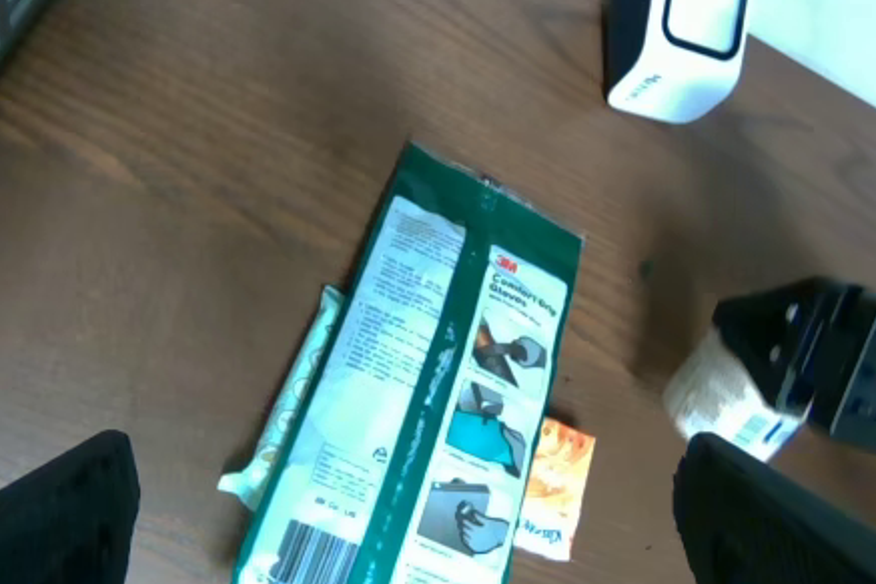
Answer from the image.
What's the remaining forward stroke to the package at <385, 518>?
The package at <385, 518> is 16.0 cm ahead.

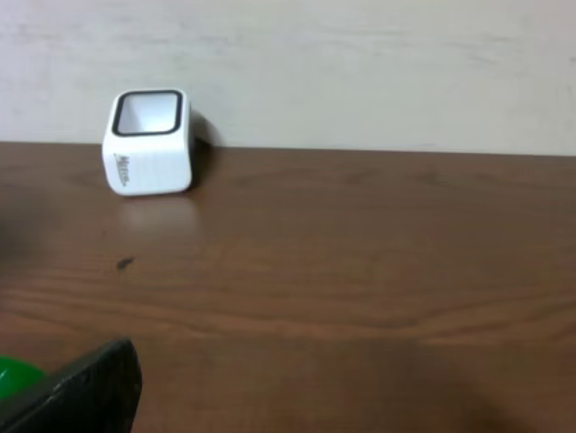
What's the remaining forward stroke to the white barcode scanner?
The white barcode scanner is 38.7 cm ahead.

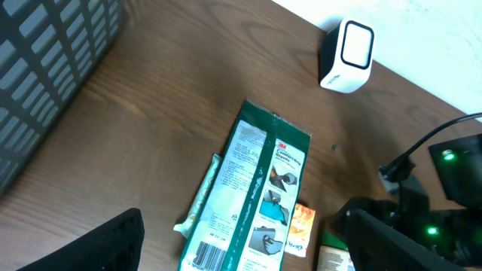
What's the remaining forward stroke to the package at <236, 240>?
The package at <236, 240> is 16.0 cm ahead.

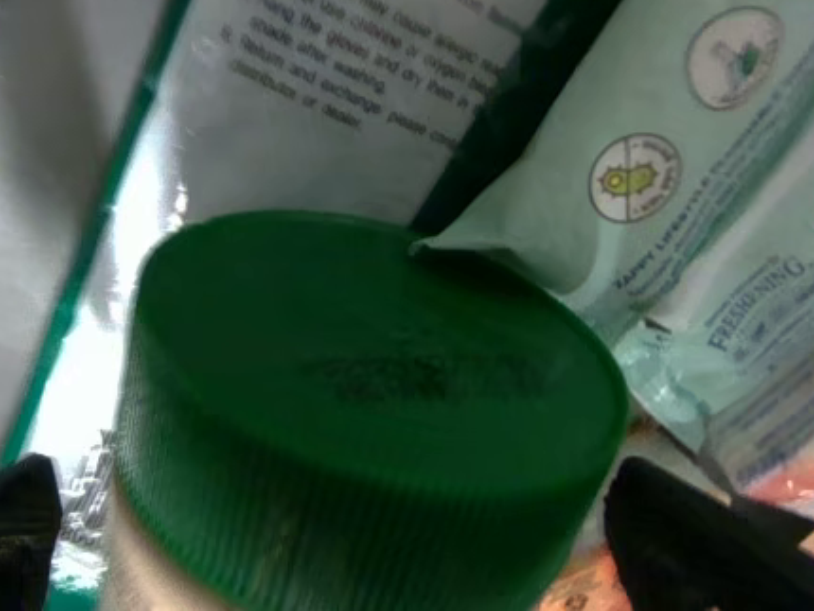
What's the remaining forward stroke to the pale green packet at <708, 69>?
The pale green packet at <708, 69> is 1.6 cm ahead.

